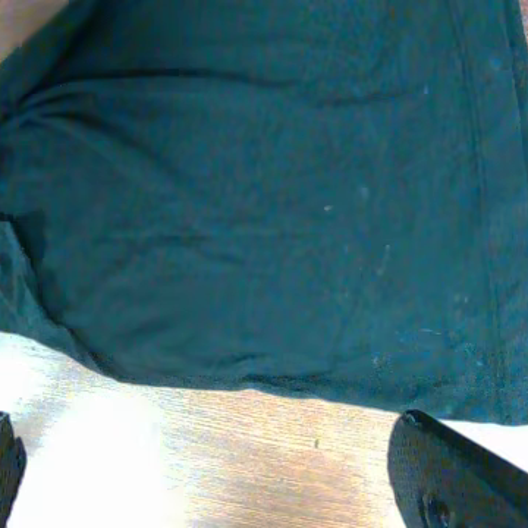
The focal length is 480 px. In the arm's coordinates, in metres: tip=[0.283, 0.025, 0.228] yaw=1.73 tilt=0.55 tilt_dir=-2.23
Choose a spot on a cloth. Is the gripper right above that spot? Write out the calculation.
Cloth: at (222, 198)
Spot straight below the gripper: (343, 303)
Offset right in the picture ≈ -0.085 m
Offset up in the picture ≈ 0.070 m
Picture right, in the arm's axes = (cos(yaw), sin(yaw)) = (cos(1.73), sin(1.73)) = (-0.159, 0.987)
Picture up, in the arm's axes = (-sin(yaw), cos(yaw)) = (-0.987, -0.159)
Move = offset right × picture right + offset up × picture up = -0.085 × (-0.159, 0.987) + 0.070 × (-0.987, -0.159) = (-0.056, -0.095) m
Target = tip + move = (0.283, 0.025) + (-0.056, -0.095) = (0.227, -0.070) m
Length of the move = √((-0.056)² + (-0.095)²) = 0.110 m
Lined up (within 0.02 m)? 0.110 ≥ 0.02, so no
